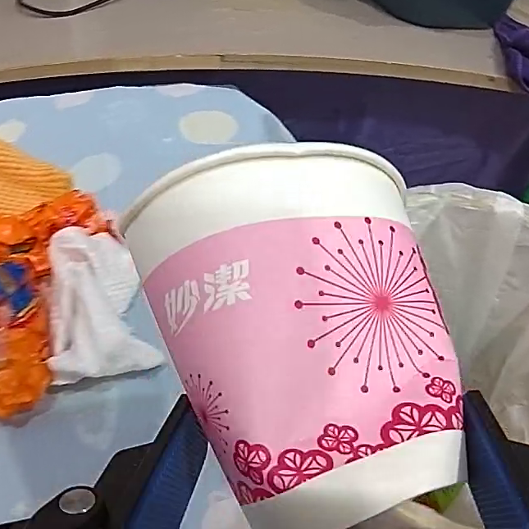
Along the horizontal axis of the image, is the white plastic bag at (523,288) left or right of the paper cup?
(A) right
(B) left
(A)
Check this for me: is the paper cup wider than 4 centimetres?
(A) No
(B) Yes
(B)
With respect to the camera, is the white plastic bag at (523,288) moved farther or closer when it's brought to the paper cup?
(A) farther
(B) closer
(B)
